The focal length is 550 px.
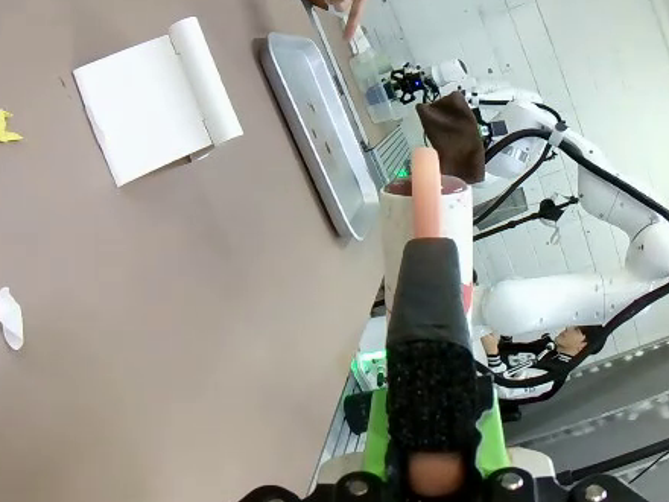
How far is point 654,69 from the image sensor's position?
3159 mm

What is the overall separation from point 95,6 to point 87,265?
247 mm

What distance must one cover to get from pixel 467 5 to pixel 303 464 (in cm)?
353.6

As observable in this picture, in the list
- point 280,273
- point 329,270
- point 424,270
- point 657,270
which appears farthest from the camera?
point 657,270

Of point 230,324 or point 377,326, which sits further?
point 377,326

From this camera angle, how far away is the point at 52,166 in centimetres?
34.7

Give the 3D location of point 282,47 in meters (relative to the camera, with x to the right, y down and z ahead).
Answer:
(-0.092, -0.338, 0.880)

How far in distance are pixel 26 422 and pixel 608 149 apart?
12.697ft

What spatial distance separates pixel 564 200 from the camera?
8.171ft

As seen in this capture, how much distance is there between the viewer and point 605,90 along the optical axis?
331.5 centimetres

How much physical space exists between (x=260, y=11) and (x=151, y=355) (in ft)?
2.19

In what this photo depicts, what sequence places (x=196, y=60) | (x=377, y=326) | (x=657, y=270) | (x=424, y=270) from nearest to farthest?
(x=424, y=270) → (x=196, y=60) → (x=657, y=270) → (x=377, y=326)

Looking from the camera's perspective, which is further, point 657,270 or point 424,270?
point 657,270

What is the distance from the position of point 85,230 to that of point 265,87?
473mm

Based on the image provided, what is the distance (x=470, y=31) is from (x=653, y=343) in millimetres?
2779

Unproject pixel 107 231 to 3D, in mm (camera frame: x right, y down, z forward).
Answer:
(-168, -13, 385)

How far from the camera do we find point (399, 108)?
2.63 metres

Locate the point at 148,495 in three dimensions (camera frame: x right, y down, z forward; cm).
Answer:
(-12.6, 16.0, 32.8)

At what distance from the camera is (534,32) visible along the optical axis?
3.33 meters

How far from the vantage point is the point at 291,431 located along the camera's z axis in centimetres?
53.3

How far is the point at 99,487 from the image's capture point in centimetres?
29.5

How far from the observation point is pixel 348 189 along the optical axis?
996 millimetres

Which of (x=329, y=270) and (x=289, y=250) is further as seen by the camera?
(x=329, y=270)
